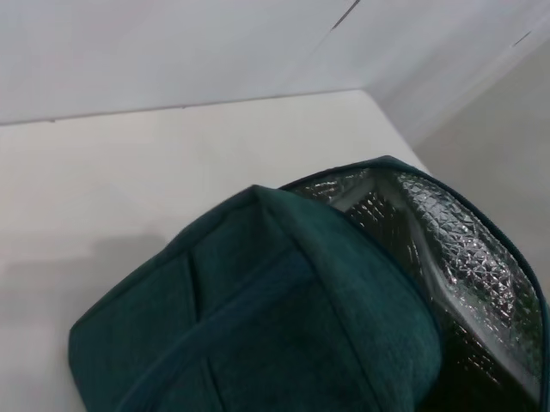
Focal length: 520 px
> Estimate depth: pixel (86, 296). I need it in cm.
33cm
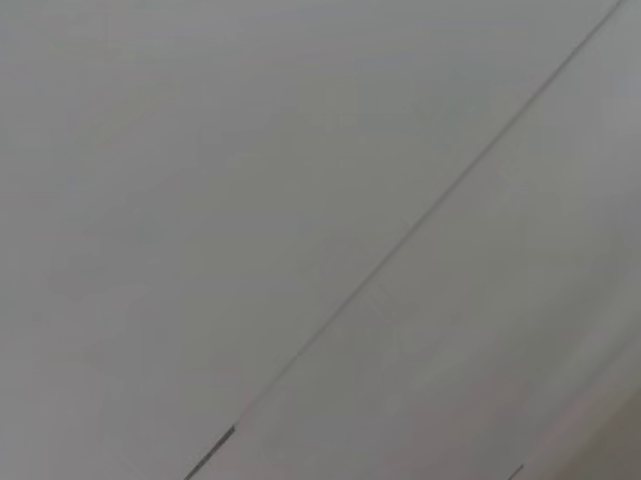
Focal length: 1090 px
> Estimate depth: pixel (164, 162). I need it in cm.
41cm
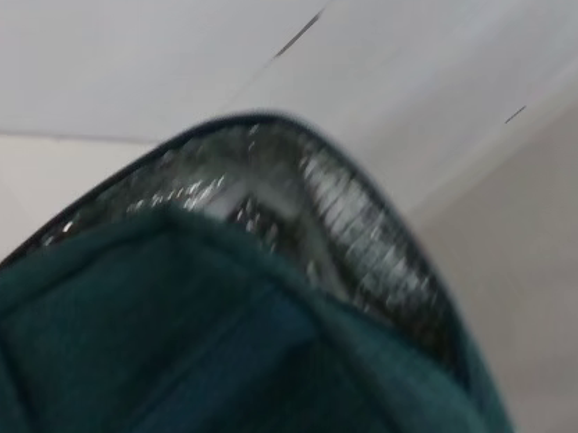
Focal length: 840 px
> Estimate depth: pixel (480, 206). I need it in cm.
171cm
